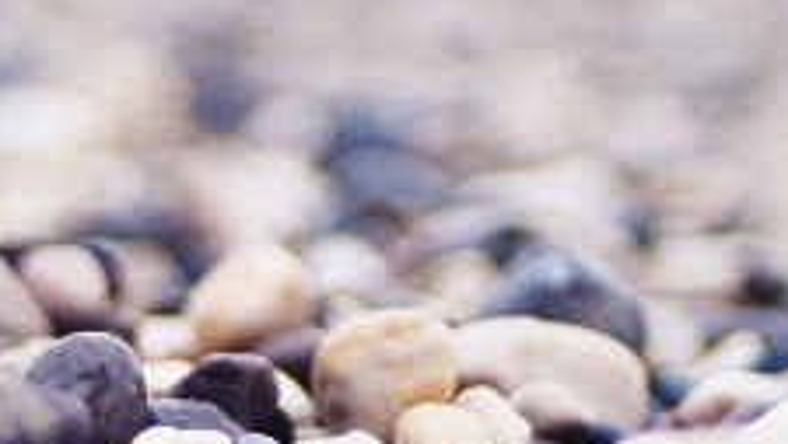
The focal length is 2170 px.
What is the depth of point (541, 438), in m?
0.38
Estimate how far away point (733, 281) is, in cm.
51.3
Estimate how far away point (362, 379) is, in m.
0.38
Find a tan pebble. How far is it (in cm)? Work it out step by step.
Pixel: (555, 361)
Edges: (457, 337), (646, 389)
Apparent size = √((646 - 457)² + (389 - 337)²) = 196 px
Real size ≈ 3.6 cm
Distance = focal length × real size / apparent size = 2170 × 3.6 / 196 = 39.9 cm
